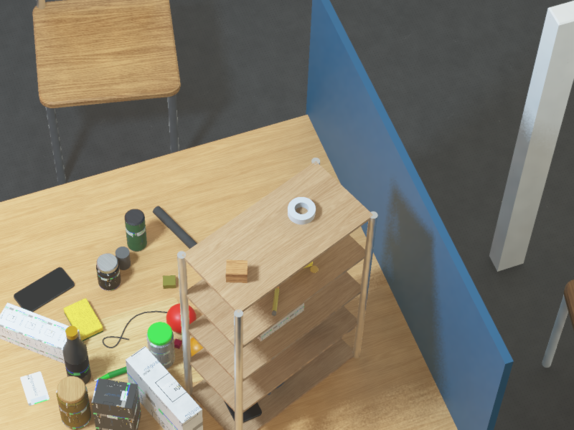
<question>Measure the straight-line distance from the surface at x=88, y=157 to the surface at x=178, y=228. Answer in a sentence.</question>
<answer>The distance from the surface at x=88, y=157 to the surface at x=178, y=228 is 3.9 feet.</answer>
<question>Looking at this photo, what's the depth of the card at x=34, y=388? Answer in a sentence.</question>
<answer>The estimated depth of the card at x=34, y=388 from the camera is 13.6 feet.</answer>
<question>Depth estimate for the bottle at x=76, y=355, please. Answer in a sentence.</question>
<answer>The bottle at x=76, y=355 sits 13.2 feet from the camera.</answer>
